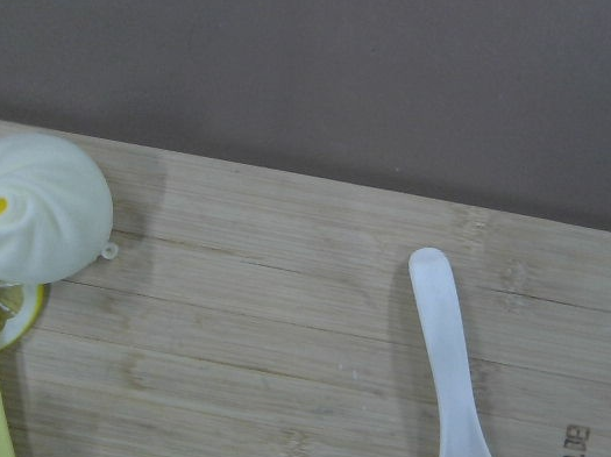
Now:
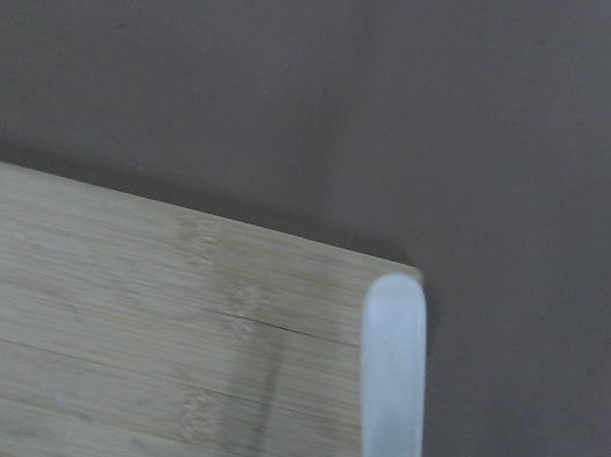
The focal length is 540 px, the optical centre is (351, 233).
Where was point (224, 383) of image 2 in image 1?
[500, 353]
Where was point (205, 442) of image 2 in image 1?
[486, 409]
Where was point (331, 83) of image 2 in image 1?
[560, 88]
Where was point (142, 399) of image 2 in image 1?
[428, 373]
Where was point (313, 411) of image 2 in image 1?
[582, 374]
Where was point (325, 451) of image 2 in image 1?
[595, 411]
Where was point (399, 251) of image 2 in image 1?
out of view
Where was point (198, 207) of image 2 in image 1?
[452, 203]
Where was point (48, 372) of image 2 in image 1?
[344, 354]
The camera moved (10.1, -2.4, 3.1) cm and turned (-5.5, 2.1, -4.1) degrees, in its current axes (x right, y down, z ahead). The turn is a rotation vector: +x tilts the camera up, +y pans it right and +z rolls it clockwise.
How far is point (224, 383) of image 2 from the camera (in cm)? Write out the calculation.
Match in image 1: (500, 353)
Lens distortion: small
Without the rotation = (500, 353) rotated by (5.5, -2.1, 4.1) degrees = (470, 308)
Parallax in x = 470 − 224 = 246 px
Pixels from centre = 470 − 351 = 119 px
Depth = (focal length × move right − pixels from centre × move ahead) ÷ parallax = (540 × 10.1 − 119 × 3.1) ÷ 246 = (5454 − 368.9) ÷ 246 = 5085.1 ÷ 246 = 20.7 cm
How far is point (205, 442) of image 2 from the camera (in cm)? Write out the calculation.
Match in image 1: (486, 409)
Lens distortion: small
Without the rotation = (486, 409) rotated by (5.5, -2.1, 4.1) degrees = (451, 360)
Parallax in x = 451 − 205 = 246 px
Pixels from centre = 451 − 351 = 100 px
Depth = (focal length × move right − pixels from centre × move ahead) ÷ parallax = (540 × 10.1 − 100 × 3.1) ÷ 246 = (5454 − 310) ÷ 246 = 5144 ÷ 246 = 20.9 cm
